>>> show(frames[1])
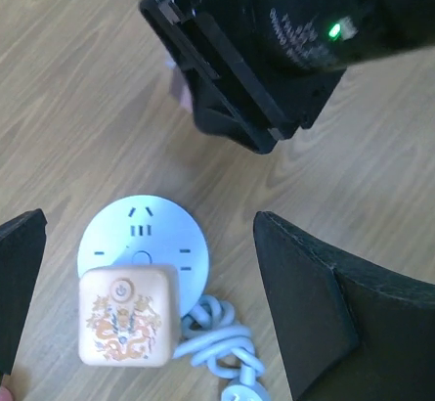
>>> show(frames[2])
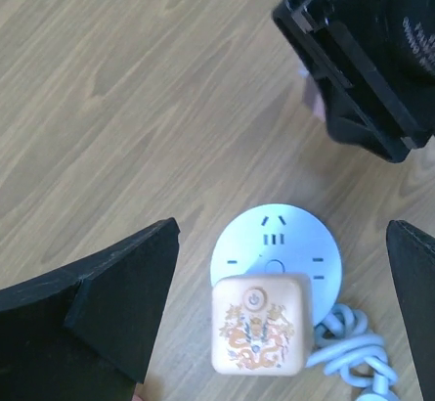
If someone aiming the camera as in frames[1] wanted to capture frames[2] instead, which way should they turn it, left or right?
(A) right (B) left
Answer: (B)
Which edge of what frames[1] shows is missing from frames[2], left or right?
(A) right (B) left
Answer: (A)
